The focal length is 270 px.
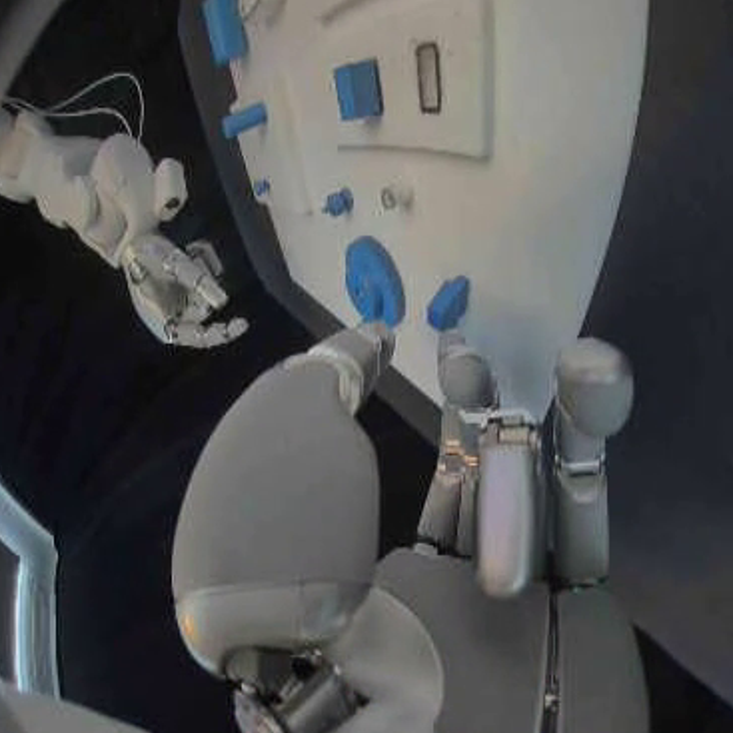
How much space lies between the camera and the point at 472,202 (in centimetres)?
12.3

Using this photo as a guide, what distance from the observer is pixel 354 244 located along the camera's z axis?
21.7 cm

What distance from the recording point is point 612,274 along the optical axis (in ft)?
0.267

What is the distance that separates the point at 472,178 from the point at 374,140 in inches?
2.51

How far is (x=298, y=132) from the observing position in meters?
0.207

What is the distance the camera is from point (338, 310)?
0.344m

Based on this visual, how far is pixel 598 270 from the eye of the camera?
0.283 ft

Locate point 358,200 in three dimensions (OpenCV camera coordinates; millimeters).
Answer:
(-8, -101, 197)

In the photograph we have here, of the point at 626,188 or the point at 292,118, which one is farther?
the point at 292,118

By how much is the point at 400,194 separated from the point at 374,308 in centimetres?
8.3

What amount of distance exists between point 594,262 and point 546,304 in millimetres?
32

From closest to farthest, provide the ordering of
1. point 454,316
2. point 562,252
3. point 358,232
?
1. point 562,252
2. point 454,316
3. point 358,232

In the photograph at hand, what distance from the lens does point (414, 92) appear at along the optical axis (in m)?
0.105

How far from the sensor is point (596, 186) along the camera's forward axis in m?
0.071

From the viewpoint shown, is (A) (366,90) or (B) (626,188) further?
(A) (366,90)

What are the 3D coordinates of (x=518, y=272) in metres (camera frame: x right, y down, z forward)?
(0.075, -0.040, 0.121)

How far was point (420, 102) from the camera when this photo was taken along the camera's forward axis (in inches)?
4.17

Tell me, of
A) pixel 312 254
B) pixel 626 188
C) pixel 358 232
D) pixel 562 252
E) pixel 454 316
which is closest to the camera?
pixel 626 188

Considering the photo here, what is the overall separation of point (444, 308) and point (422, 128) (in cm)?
7.6

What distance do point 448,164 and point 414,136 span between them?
0.81 inches

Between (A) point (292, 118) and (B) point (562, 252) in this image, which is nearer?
(B) point (562, 252)

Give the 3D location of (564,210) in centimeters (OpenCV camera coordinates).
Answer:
(7.9, -5.4, 8.7)
